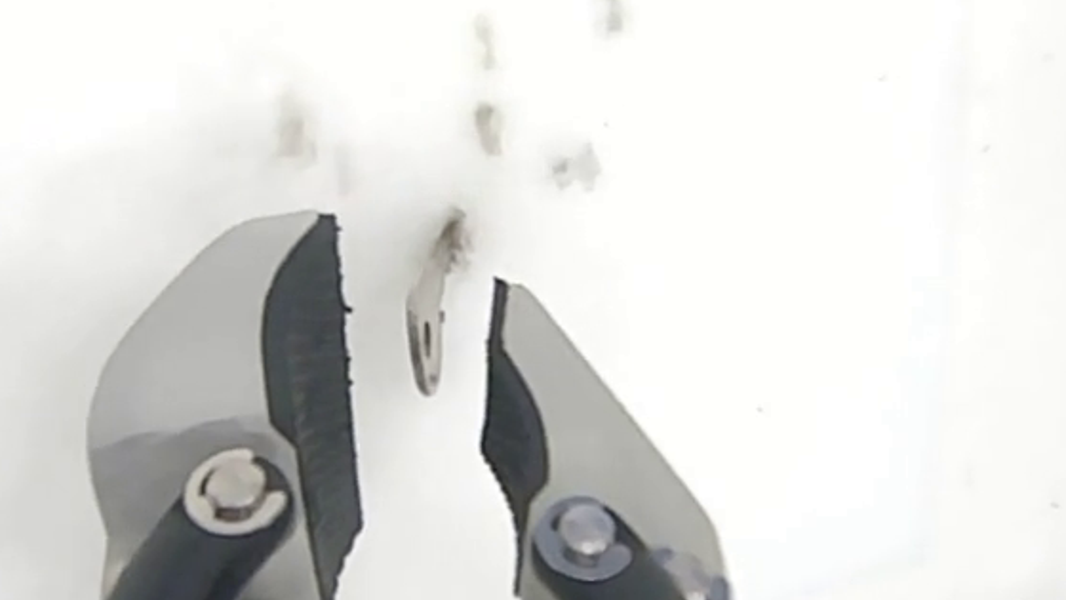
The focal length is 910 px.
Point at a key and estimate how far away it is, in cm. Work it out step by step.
Position in the image: (433, 336)
Edge pixels: (415, 385), (444, 226)
Apparent size = sqrt((444 - 415)^2 + (385 - 226)^2) = 162 px
Actual size ≈ 2.8 cm
Distance from the camera = focal length * actual size / apparent size = 910 * 2.8 / 162 = 15.7 cm
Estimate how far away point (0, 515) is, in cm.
14.0
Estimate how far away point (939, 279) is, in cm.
20.4
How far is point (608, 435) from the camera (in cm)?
10.5
